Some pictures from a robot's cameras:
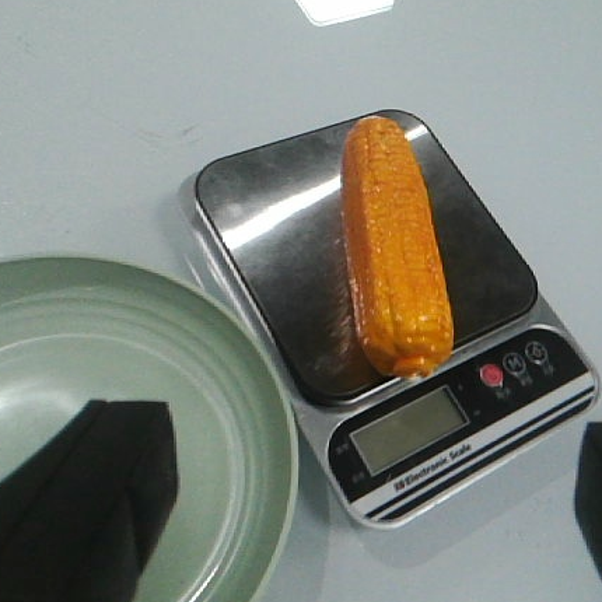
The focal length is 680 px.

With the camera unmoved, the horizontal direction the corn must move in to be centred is left.
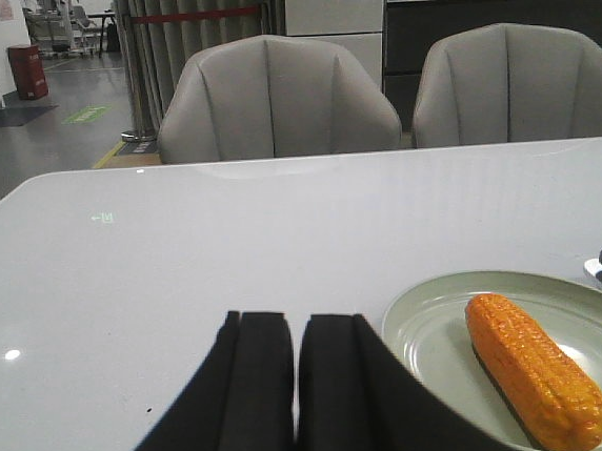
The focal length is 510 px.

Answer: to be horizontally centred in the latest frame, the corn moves left.
